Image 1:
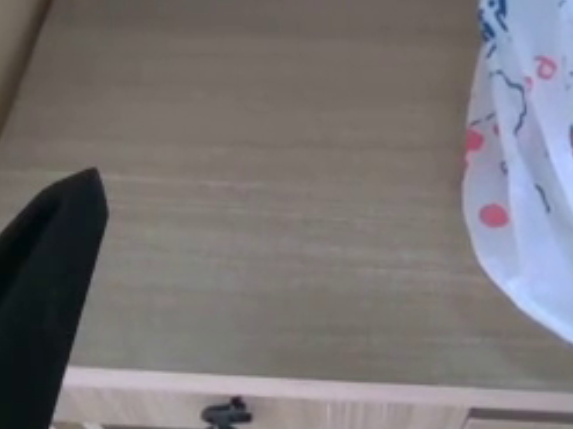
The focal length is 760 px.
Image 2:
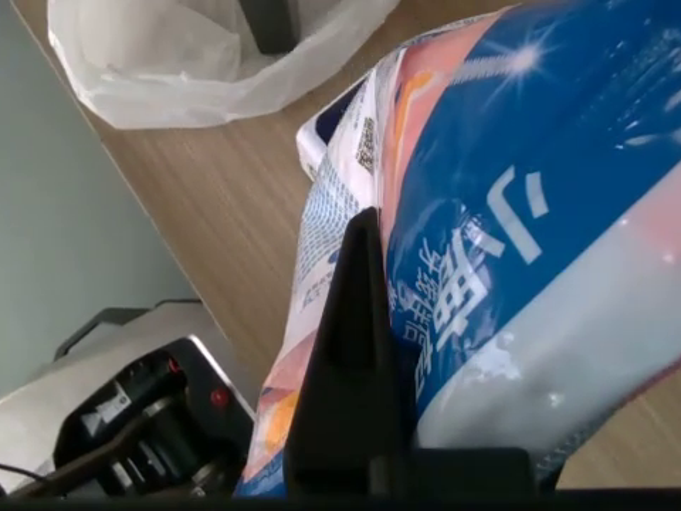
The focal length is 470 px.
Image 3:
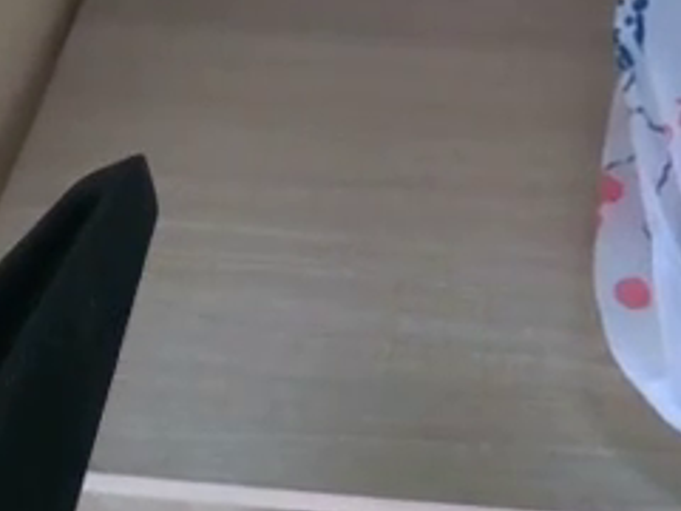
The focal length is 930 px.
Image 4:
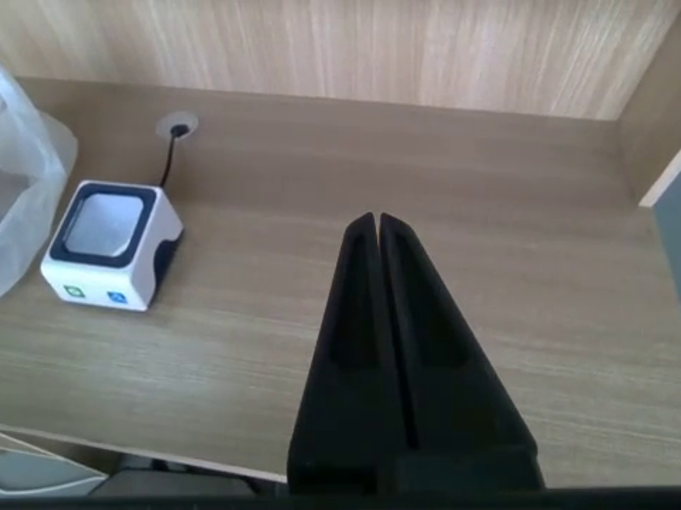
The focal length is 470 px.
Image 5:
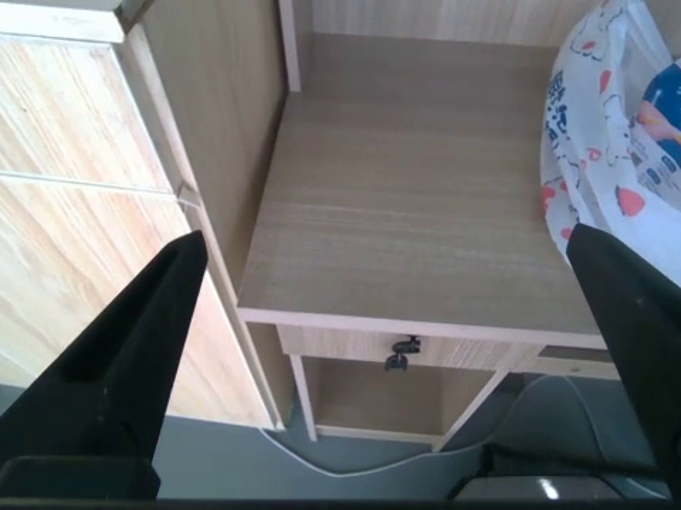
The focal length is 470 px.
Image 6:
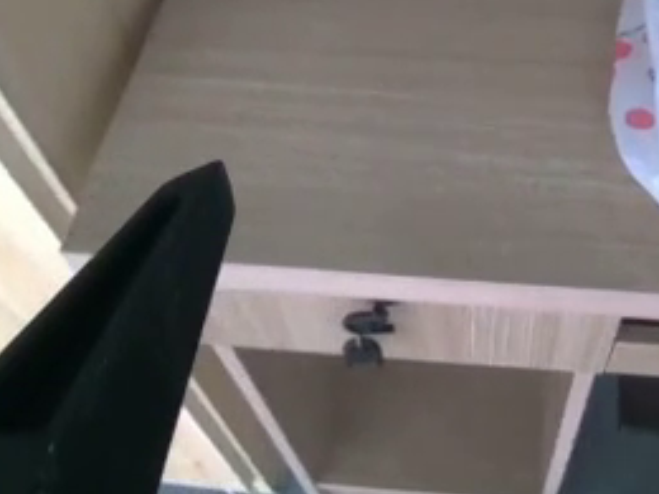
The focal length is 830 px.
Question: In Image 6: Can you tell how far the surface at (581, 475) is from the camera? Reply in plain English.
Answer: The distance from the camera to the surface at (581, 475) is 1.06 m.

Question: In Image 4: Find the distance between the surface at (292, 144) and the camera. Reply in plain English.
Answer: The camera sees the surface at (292, 144) at a depth of 0.60 m.

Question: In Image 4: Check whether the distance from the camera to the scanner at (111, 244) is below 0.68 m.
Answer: Yep

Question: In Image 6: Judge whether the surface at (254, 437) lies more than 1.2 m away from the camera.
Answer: Nope

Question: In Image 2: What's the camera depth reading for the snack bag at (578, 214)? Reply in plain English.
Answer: Seen from the camera, the snack bag at (578, 214) lies at a depth of 0.05 m.

